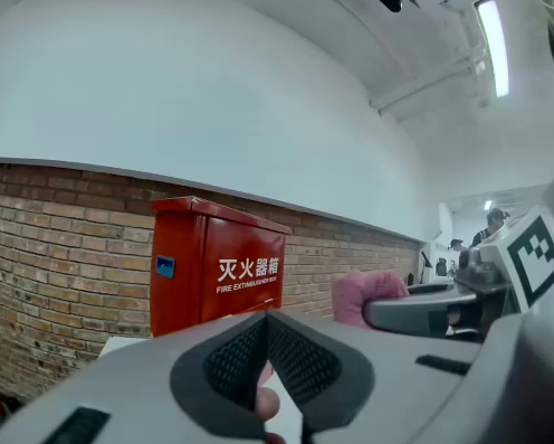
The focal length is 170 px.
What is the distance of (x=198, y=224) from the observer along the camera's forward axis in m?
0.264

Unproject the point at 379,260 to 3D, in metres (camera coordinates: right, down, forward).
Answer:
(1.029, 0.374, 1.543)

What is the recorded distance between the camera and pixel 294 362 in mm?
75

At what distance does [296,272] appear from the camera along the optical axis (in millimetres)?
979

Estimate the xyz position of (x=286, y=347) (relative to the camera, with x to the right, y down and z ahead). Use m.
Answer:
(0.007, 0.072, 0.084)

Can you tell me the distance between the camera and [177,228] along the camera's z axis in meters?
0.284

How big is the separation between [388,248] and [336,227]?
945mm

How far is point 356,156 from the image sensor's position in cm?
121.5

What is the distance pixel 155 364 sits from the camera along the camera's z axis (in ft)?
0.143

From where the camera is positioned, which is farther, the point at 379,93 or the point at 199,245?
the point at 379,93

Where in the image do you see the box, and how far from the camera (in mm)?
[216, 274], 291 mm

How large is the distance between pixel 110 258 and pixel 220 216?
63.3 cm

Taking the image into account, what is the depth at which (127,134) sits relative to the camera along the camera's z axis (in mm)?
460

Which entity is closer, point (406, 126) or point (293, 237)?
point (293, 237)

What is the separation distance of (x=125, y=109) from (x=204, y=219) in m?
0.676

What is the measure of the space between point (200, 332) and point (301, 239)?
96.3 cm

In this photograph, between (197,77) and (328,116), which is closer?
(197,77)

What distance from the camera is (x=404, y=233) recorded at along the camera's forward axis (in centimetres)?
166.5
